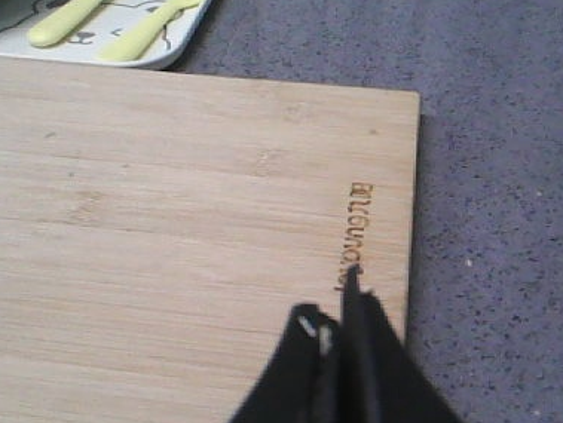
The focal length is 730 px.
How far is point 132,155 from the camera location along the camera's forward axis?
358 mm

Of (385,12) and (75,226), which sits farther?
(385,12)

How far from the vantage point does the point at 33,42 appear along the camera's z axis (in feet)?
1.52

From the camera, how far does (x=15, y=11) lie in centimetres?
50.7

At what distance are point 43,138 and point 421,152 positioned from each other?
192 mm

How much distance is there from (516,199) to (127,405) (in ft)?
0.67

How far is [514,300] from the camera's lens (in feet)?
1.00

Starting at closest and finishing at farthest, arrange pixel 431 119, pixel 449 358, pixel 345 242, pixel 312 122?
pixel 449 358, pixel 345 242, pixel 312 122, pixel 431 119

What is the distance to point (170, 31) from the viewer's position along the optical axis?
1.554 feet

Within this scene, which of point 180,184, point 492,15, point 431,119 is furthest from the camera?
point 492,15

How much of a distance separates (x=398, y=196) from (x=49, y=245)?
15.2cm

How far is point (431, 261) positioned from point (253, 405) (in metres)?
0.25

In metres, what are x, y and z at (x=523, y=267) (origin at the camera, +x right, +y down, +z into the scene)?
(0.106, 0.025, 0.318)

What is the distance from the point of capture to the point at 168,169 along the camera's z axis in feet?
1.15

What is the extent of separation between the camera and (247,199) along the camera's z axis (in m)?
0.33

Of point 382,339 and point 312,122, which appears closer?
point 382,339

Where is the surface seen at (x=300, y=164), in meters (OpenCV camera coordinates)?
(0.009, -0.023, 0.350)

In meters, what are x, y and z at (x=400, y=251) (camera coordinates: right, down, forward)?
(0.049, 0.017, 0.304)

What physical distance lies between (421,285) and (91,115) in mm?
192

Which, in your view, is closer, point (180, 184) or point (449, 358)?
point (449, 358)

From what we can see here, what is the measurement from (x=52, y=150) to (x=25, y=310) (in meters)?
0.10

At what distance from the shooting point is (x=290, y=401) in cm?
8.5

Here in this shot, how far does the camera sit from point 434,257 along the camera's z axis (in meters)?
0.32
